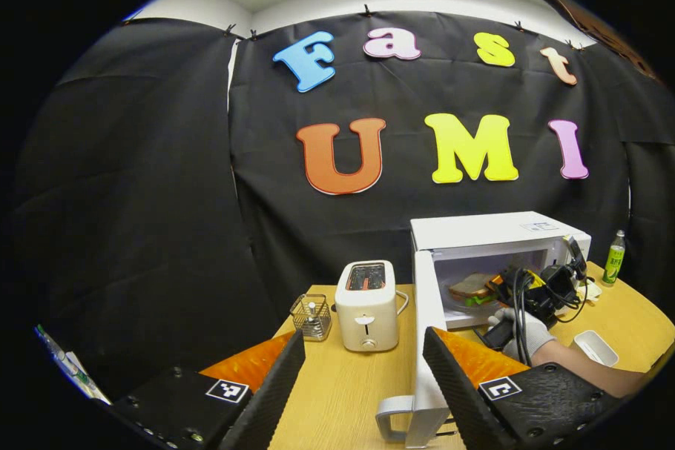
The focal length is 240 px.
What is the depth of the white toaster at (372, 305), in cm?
44.1
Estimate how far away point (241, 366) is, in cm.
8.8
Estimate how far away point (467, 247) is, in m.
0.402
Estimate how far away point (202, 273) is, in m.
0.597
